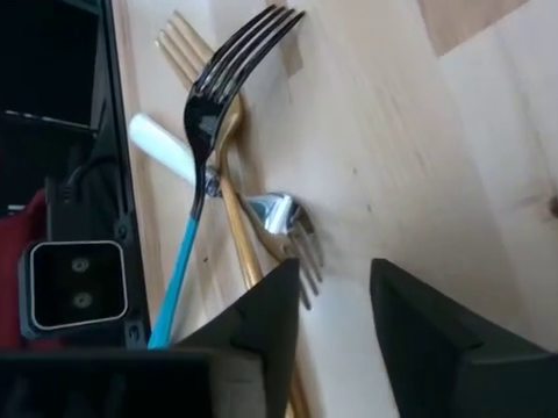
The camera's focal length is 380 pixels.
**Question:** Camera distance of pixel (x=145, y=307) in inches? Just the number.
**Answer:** 8.3

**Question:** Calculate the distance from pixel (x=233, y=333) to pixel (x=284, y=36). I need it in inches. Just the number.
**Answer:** 4.6

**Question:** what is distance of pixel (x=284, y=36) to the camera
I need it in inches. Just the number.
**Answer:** 5.6

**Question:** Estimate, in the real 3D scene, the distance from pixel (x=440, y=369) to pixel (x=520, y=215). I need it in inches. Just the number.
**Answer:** 1.8

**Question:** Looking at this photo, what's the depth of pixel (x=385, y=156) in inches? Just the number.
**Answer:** 4.4

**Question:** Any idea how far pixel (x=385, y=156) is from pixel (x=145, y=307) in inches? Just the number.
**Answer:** 6.3

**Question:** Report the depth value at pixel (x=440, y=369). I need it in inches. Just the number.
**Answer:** 2.4

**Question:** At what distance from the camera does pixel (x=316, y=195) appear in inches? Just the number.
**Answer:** 5.0

